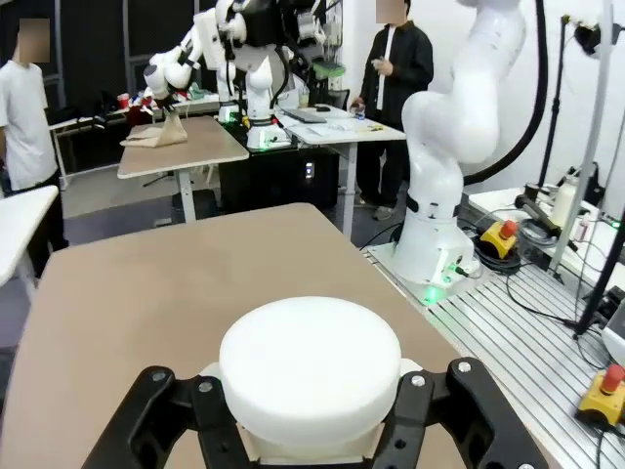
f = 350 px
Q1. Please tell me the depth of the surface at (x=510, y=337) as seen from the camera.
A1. Maybe 60.6 cm.

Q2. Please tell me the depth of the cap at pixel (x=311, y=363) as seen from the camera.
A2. Maybe 9.8 cm.

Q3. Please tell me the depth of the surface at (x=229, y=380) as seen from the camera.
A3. Maybe 9.5 cm.

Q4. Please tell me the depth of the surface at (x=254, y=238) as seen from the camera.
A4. Maybe 66.7 cm.

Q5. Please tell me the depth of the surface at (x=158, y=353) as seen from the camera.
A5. Maybe 41.4 cm.

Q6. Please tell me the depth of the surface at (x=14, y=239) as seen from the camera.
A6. Maybe 68.1 cm.

